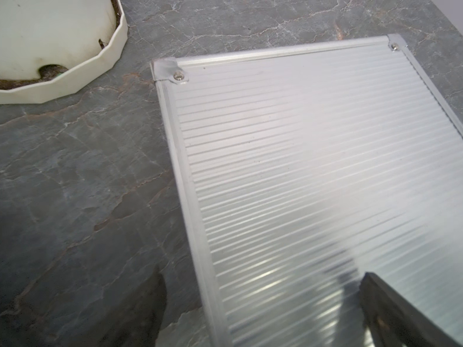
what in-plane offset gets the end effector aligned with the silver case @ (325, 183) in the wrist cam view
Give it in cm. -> The move is 3.7 cm to the right and 3.5 cm up.
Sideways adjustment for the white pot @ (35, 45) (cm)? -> 16.3 cm to the left or so.
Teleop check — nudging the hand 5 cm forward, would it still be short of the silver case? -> no
